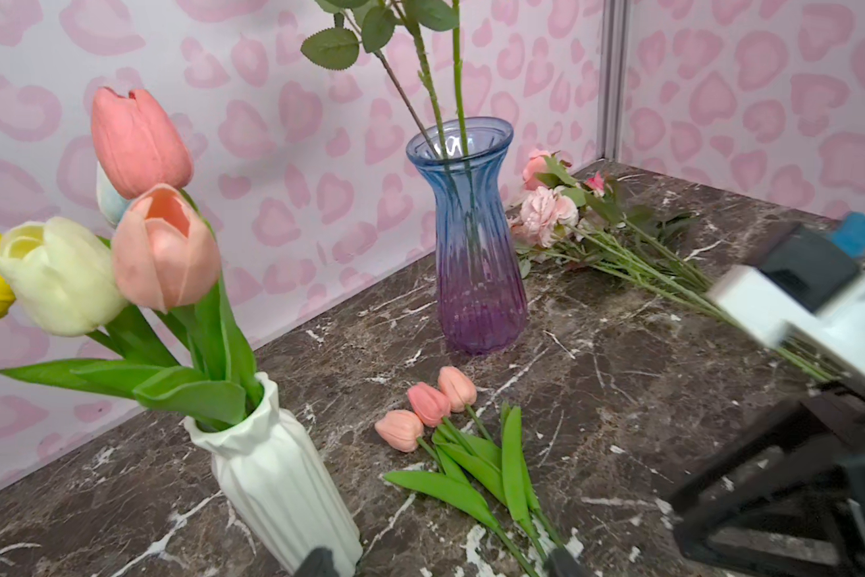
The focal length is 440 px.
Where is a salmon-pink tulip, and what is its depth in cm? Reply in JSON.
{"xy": [401, 429], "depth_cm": 42.2}
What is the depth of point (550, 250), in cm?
61.9
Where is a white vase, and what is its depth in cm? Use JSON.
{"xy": [270, 471], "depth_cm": 26.0}
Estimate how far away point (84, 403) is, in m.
0.55
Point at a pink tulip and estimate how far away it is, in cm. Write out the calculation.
Location: (164, 251)
Edge pixels: (119, 290), (202, 220)
Size in the image = √((202 - 119)² + (290 - 220)²) = 109 px
Real size ≈ 3.7 cm
Distance = focal length · real size / size in the image = 440 · 3.7 / 109 = 14.9 cm
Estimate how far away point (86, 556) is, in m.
0.41
